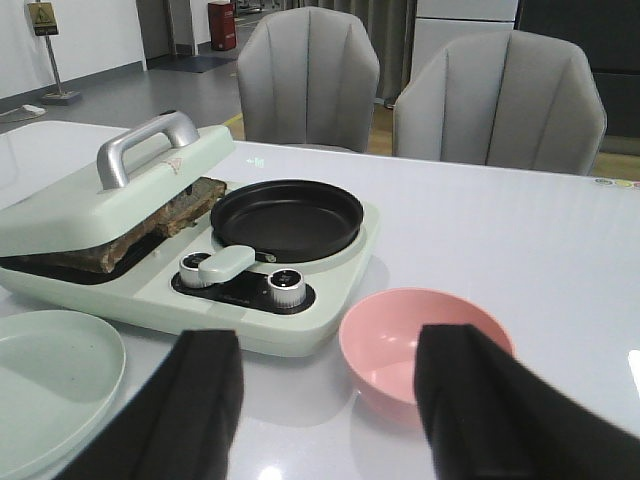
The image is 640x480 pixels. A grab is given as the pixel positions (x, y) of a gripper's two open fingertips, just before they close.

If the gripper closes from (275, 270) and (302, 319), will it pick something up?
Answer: Yes

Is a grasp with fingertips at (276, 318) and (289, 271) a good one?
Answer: Yes

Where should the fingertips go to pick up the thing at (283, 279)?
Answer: [[266, 312], [316, 283]]

